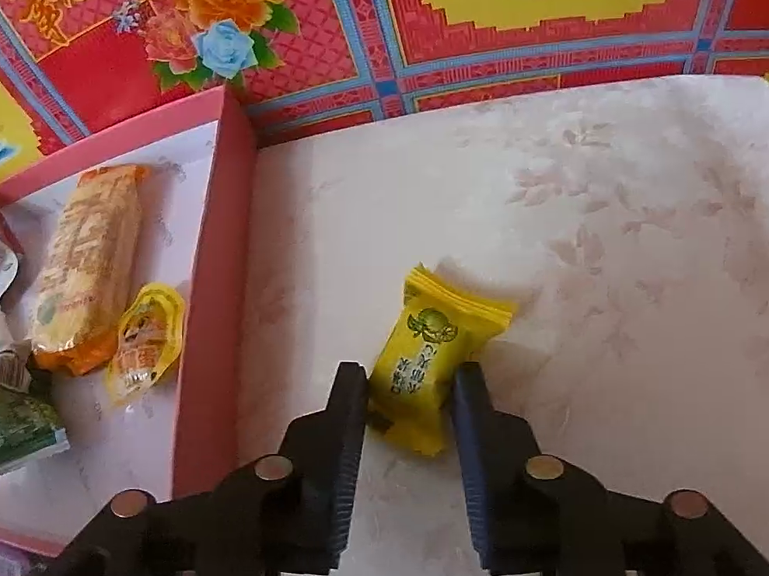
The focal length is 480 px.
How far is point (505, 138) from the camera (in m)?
0.169
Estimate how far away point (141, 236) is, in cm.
17.6
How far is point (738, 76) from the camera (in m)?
0.167
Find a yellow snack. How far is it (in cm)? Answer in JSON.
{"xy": [443, 327], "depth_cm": 11.5}
